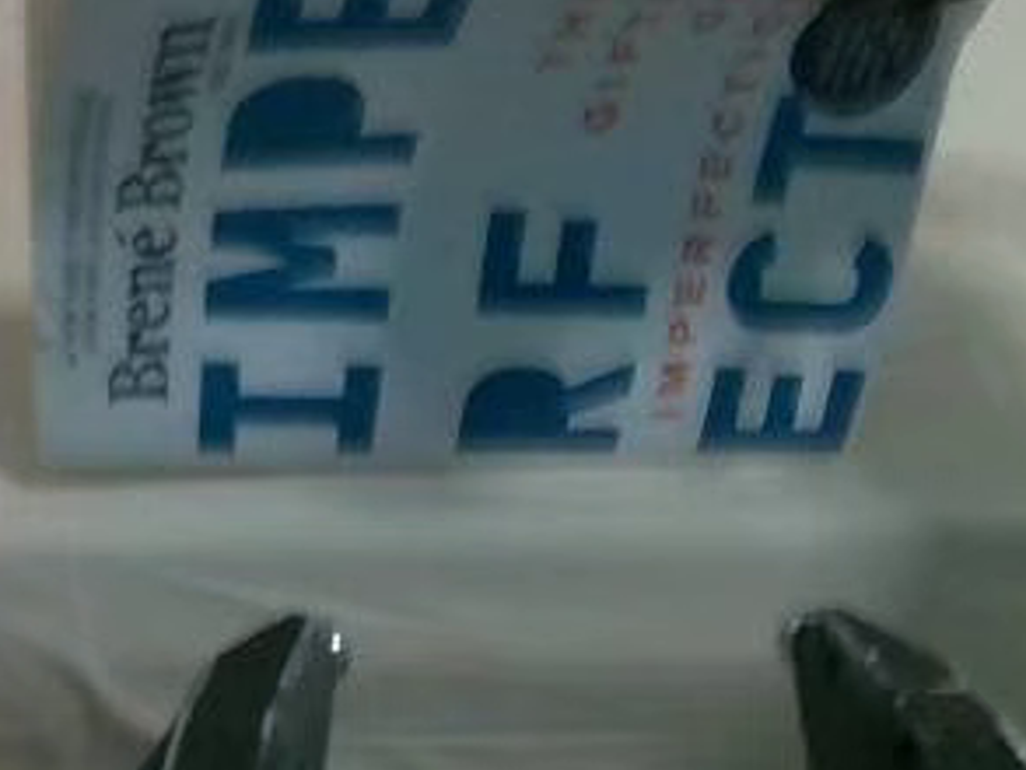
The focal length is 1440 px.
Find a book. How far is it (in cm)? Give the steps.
Pixel: (432, 166)
Opposite edges: (36, 162), (926, 162)
Span in pixels = 926 − 36 = 890 px
True span ≈ 18.4 cm
Depth = focal length × true span ÷ span in pixels = 1440 × 18.4 ÷ 890 = 29.8 cm
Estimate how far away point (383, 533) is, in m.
0.320
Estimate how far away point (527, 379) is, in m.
0.322
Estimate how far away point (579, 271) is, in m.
0.308
